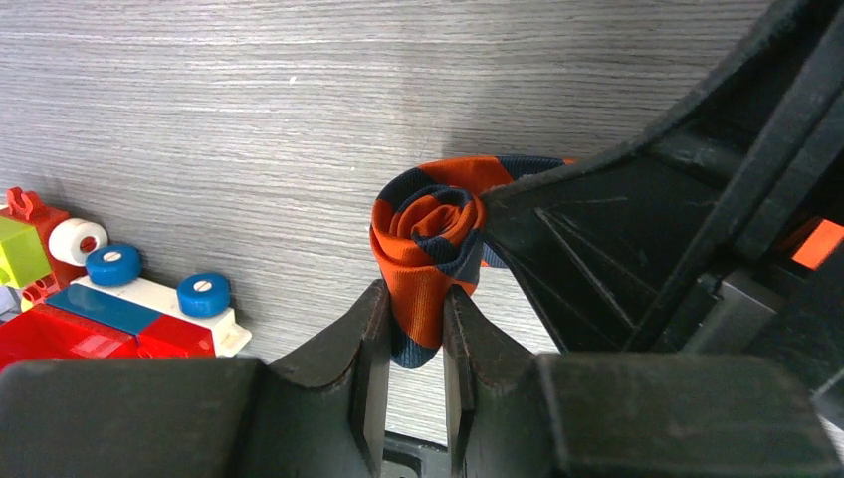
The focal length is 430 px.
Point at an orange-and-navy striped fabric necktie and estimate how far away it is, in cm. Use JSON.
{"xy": [429, 248], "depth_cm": 12.1}
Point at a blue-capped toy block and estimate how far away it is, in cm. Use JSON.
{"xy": [83, 301], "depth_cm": 24.2}
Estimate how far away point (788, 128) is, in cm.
6.5
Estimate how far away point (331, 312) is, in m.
0.244
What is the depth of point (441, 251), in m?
0.123
